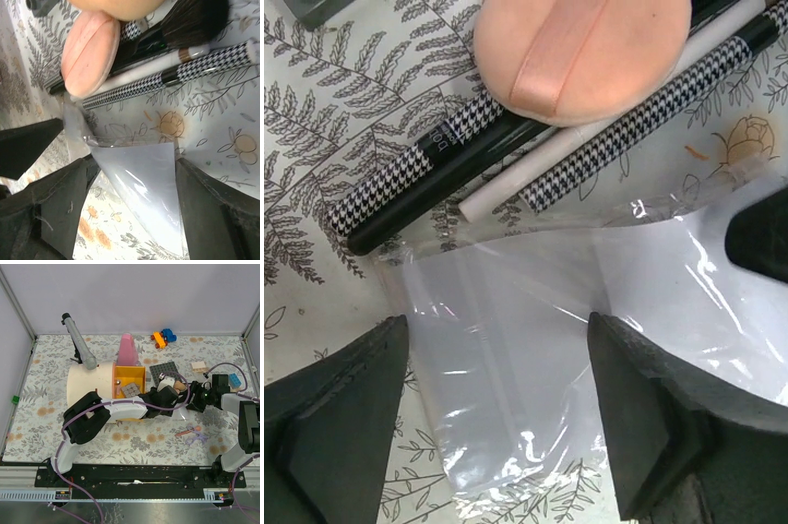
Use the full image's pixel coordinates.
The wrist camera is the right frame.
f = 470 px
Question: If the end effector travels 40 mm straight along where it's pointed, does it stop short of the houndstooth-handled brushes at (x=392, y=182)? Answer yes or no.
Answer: No.

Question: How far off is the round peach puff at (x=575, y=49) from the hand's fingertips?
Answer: 82 mm.

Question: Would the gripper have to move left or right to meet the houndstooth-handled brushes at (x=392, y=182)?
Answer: Left.

